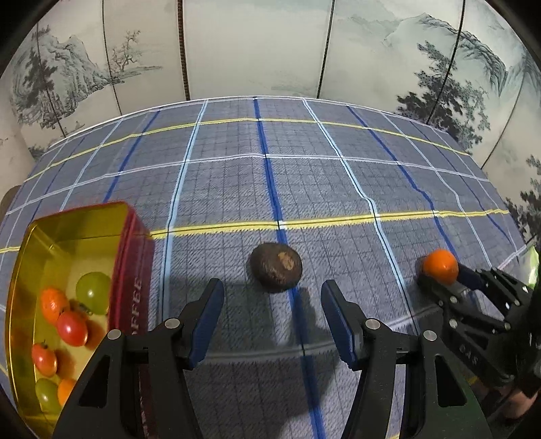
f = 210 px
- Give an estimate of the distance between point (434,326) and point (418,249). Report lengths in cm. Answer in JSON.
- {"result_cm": 8.5}
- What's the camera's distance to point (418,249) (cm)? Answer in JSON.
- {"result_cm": 18.3}
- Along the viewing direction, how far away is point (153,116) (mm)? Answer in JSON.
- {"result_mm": 327}
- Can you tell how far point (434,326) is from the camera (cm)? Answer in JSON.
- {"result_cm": 13.5}
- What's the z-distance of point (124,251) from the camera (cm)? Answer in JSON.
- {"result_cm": 11.5}
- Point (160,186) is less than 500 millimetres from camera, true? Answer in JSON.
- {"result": true}
